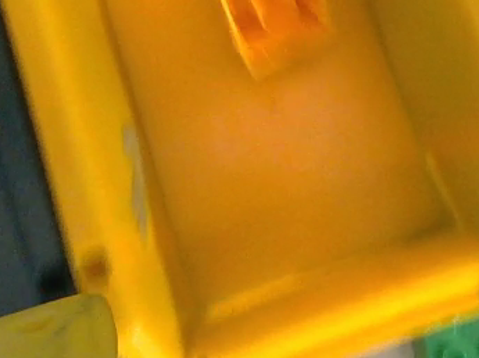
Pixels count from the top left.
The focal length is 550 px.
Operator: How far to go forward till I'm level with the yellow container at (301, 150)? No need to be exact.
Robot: Roughly 11 cm
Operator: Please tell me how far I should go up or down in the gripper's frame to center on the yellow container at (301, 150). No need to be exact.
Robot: 3 cm down
